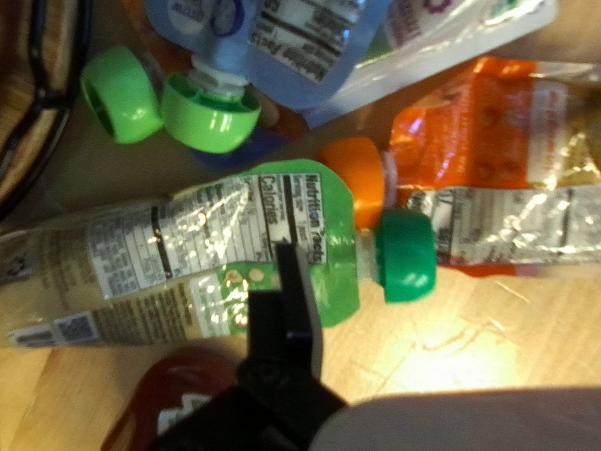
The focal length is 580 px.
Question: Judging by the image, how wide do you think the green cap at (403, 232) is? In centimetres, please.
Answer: 1.8 cm

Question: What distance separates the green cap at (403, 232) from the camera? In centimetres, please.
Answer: 18.6 cm

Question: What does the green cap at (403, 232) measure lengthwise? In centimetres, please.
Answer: 3.0 cm

